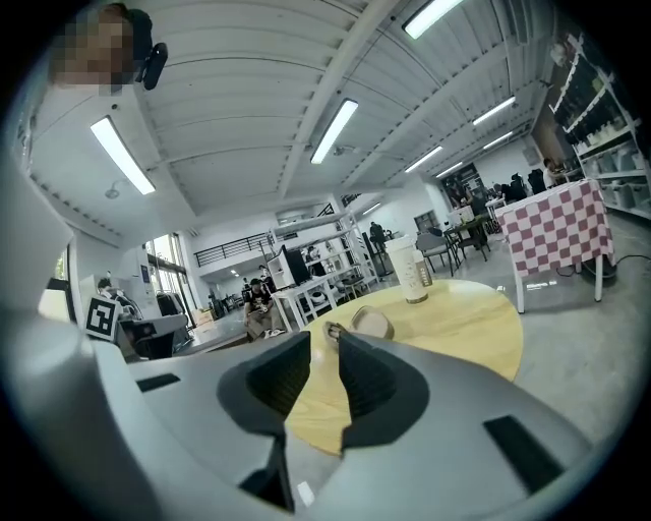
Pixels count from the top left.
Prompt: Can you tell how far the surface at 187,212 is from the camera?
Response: about 7.5 ft

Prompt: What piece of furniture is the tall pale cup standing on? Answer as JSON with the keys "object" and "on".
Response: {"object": "tall pale cup", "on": "round yellow table"}

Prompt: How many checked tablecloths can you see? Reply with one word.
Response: One

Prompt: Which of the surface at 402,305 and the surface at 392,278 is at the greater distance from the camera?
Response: the surface at 392,278

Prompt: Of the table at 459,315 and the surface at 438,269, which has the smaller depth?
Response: the table at 459,315

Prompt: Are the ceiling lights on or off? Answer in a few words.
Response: They are on

